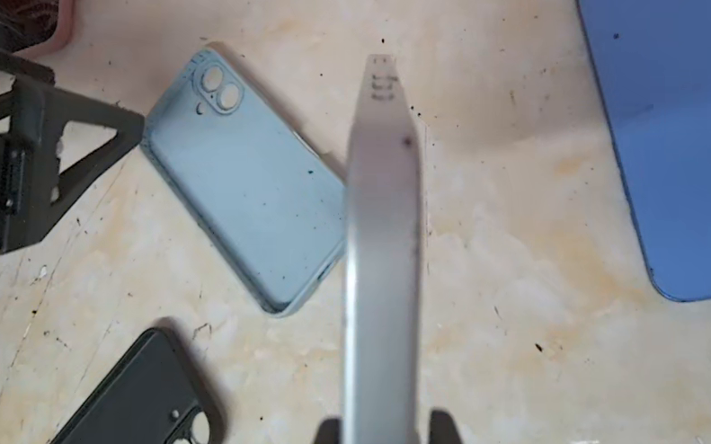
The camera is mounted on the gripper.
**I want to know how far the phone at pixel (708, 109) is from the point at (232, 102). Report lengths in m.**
Roughly 0.248m in a straight line.

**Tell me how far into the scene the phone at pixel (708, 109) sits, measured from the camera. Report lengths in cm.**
Estimated at 24.9cm.

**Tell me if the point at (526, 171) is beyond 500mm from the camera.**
no

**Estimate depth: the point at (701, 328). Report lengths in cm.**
The camera is 25.0cm from the point at (701, 328).

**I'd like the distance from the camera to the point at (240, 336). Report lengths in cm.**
About 33.4cm.

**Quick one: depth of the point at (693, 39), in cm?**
About 25.3cm.

